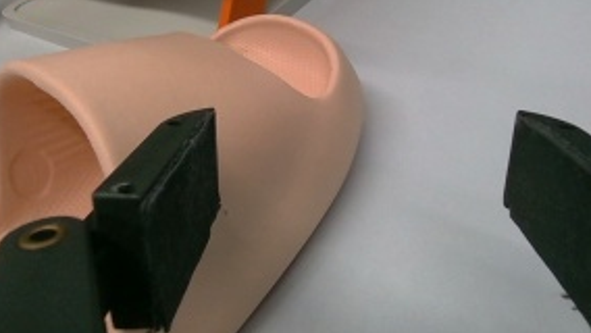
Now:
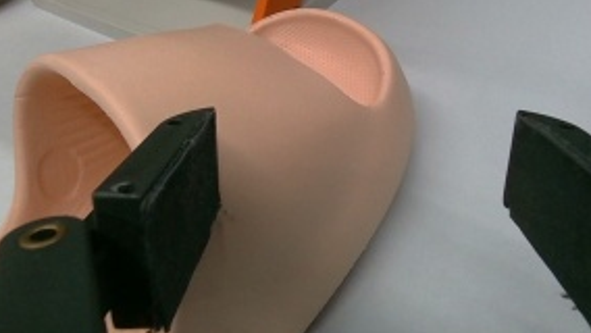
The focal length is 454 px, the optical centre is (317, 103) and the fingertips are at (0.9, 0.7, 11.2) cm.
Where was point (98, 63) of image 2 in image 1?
[64, 69]
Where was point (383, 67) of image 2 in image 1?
[332, 64]
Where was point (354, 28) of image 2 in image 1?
[307, 30]
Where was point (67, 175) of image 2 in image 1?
[38, 175]
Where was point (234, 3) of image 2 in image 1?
[201, 15]
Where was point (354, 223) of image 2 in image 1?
[304, 204]
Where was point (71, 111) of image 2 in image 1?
[40, 114]
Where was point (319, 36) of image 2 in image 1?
[276, 39]
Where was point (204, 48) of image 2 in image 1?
[166, 54]
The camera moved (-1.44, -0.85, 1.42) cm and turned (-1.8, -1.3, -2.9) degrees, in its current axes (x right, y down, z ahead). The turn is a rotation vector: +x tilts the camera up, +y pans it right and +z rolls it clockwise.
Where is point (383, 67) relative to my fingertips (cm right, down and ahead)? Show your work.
Match in image 1: (332, 64)
Lens distortion: small
Without the rotation = (332, 64) rotated by (1.8, 1.3, 2.9) degrees = (345, 51)
Disparity in x = 345 − 383 = -38 px
Pixels from centre = 345 − 317 = 28 px
Depth = (focal length × move right − pixels from centre × move ahead) ÷ disparity = (454 × (-1.44) − 28 × 1.42) ÷ (-38) = (-653.76 − 39.76) ÷ (-38) = -693.52 ÷ (-38) = 18.3 cm
Right of the camera = (x − centre x) × depth ÷ focal length = (383 − 317) × 18.3 ÷ 454 = 2.7 cm
Down from the camera = (y − centre y) × depth ÷ focal length = (67 − 103) × 18.3 ÷ 454 = -1.5 cm
From the fingertips = (right, down, depth) − fingertips = (2.7, -1.5, 18.3) − (0.9, 0.7, 11.2) = (1.8, -2.2, 7.1) cm
Between the fingers? no
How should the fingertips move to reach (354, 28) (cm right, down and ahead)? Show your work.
Match in image 1: (307, 30)
Lens distortion: small
Without the rotation = (307, 30) rotated by (1.8, 1.3, 2.9) degrees = (321, 15)
Disparity in x = 321 − 354 = -33 px
Pixels from centre = 321 − 317 = 4 px
Depth = (focal length × move right − pixels from centre × move ahead) ÷ disparity = (454 × (-1.44) − 4 × 1.42) ÷ (-33) = (-653.76 − 5.68) ÷ (-33) = -659.44 ÷ (-33) = 20.0 cm
Right of the camera = (x − centre x) × depth ÷ focal length = (354 − 317) × 20.0 ÷ 454 = 1.6 cm
Down from the camera = (y − centre y) × depth ÷ focal length = (28 − 103) × 20.0 ÷ 454 = -3.3 cm
From the fingertips = (right, down, depth) − fingertips = (1.6, -3.3, 20.0) − (0.9, 0.7, 11.2) = (0.7, -4.0, 8.8) cm
Between the fingers? no
